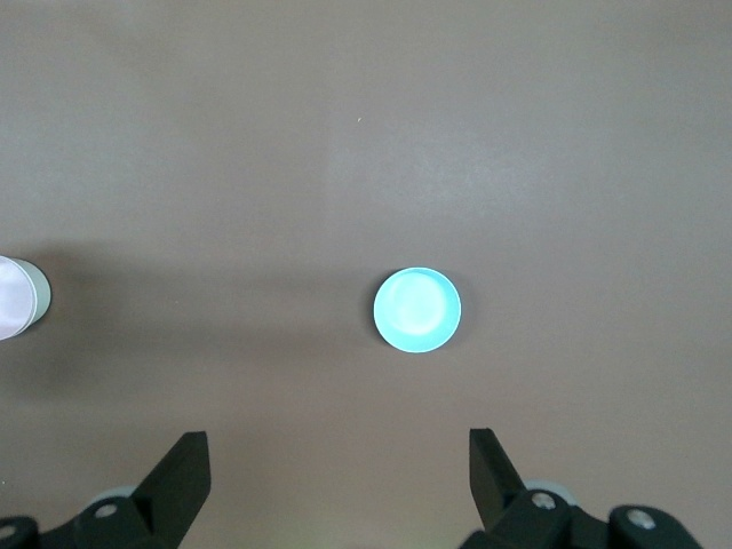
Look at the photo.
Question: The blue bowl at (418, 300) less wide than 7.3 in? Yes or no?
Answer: yes

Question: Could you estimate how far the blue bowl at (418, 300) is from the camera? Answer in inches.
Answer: 25.2

